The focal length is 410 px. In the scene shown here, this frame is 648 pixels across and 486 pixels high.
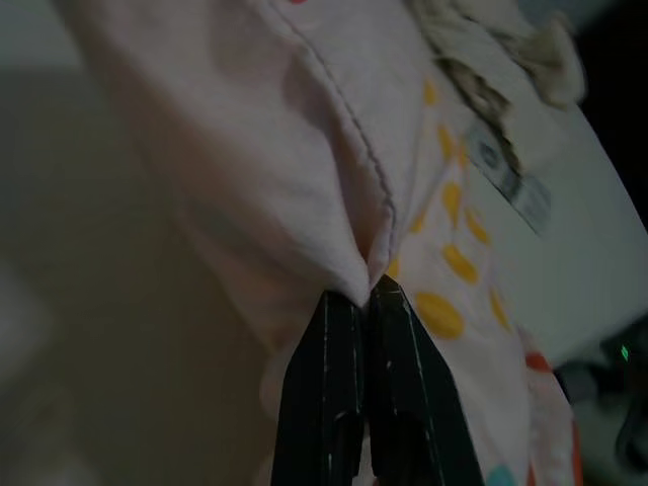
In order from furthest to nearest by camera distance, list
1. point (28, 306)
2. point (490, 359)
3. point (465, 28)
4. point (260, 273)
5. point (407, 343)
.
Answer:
point (465, 28), point (28, 306), point (490, 359), point (260, 273), point (407, 343)

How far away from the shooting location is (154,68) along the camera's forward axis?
0.353 feet

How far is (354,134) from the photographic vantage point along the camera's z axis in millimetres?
92

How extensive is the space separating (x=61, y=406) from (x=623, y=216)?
1.079 meters

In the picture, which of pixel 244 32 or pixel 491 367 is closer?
pixel 244 32

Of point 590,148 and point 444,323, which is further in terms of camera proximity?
point 590,148

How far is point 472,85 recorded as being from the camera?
0.725 meters

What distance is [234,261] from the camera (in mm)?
111

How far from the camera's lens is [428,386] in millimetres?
69

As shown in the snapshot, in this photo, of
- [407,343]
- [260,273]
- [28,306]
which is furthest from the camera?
[28,306]

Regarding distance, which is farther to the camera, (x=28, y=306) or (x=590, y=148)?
(x=590, y=148)

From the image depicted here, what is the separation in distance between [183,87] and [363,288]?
2.65 inches

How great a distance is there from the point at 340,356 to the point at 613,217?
1.033m

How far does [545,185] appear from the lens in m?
0.782

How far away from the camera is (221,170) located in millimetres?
95

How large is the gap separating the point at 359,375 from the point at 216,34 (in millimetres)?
91

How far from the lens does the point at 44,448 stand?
0.865 ft

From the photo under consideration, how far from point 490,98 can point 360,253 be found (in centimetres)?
73.6

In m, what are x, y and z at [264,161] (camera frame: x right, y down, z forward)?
(-0.014, -0.018, 0.091)

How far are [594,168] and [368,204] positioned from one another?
3.474 feet

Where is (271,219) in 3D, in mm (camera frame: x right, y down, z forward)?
(-12, -5, 88)

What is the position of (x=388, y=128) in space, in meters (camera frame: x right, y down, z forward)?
(0.015, -0.028, 0.101)

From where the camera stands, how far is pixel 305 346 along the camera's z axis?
77mm
